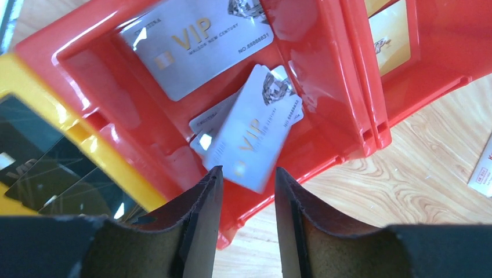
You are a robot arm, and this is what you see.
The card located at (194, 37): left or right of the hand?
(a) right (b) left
b
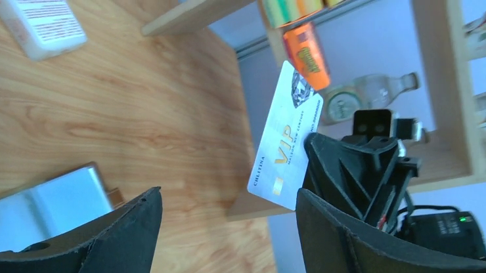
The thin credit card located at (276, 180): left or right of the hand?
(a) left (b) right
b
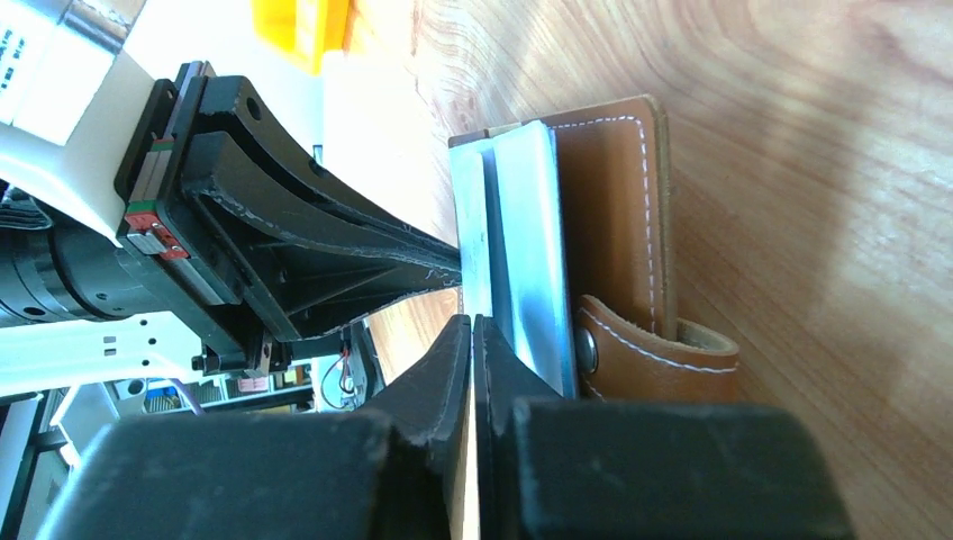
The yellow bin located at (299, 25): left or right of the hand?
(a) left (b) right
a
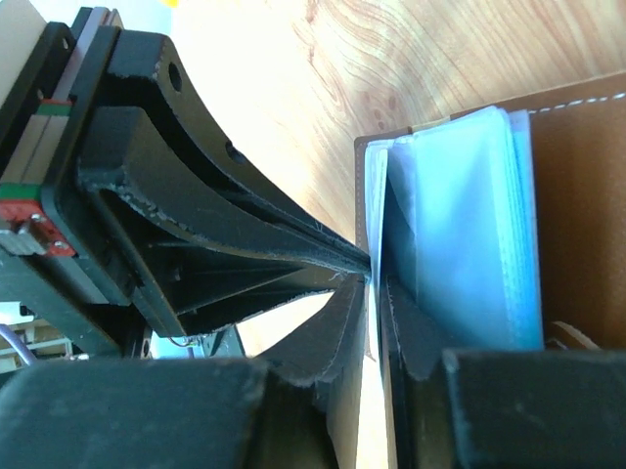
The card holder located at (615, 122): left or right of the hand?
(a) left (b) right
b
